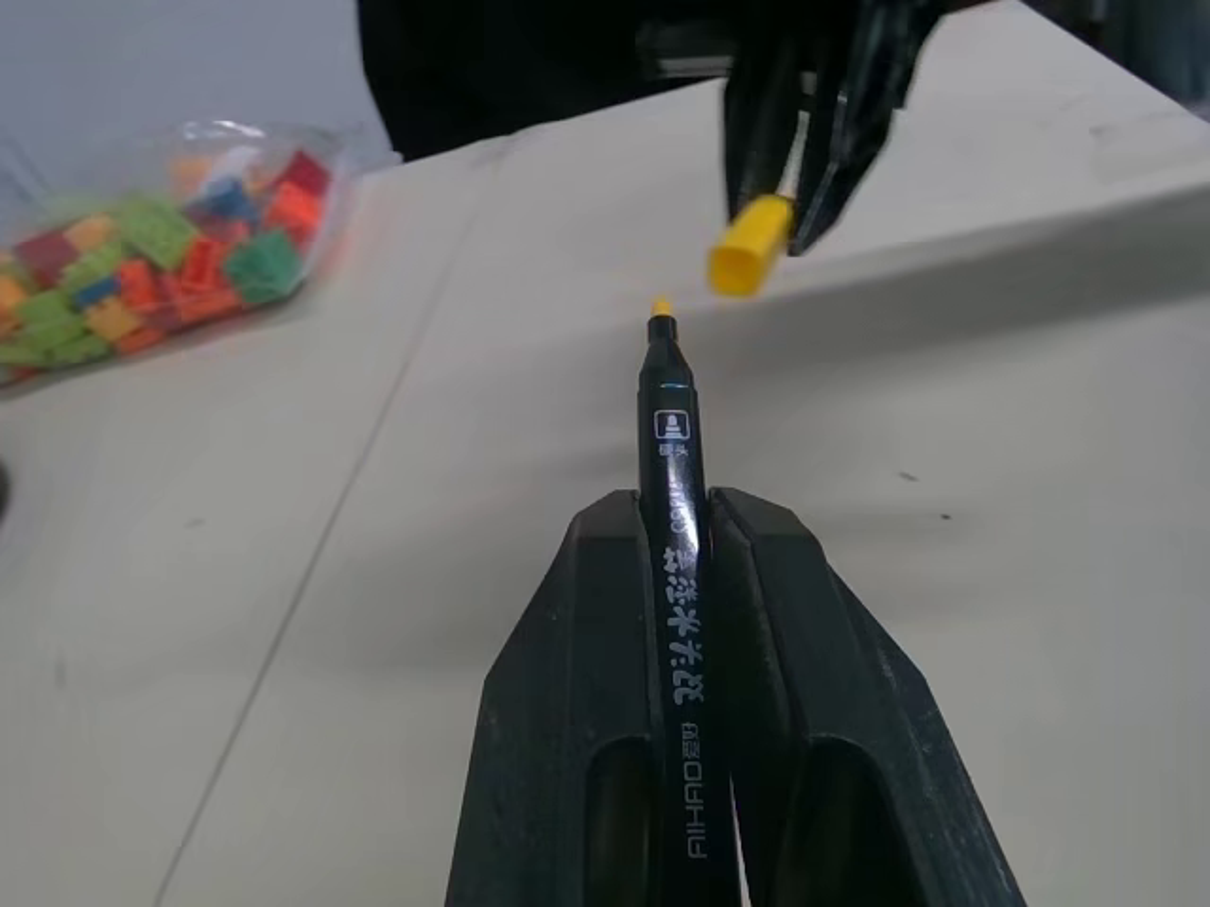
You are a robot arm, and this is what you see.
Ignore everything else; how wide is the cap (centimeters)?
1.1 cm
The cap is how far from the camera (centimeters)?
13.7 cm
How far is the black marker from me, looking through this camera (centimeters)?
9.3 cm
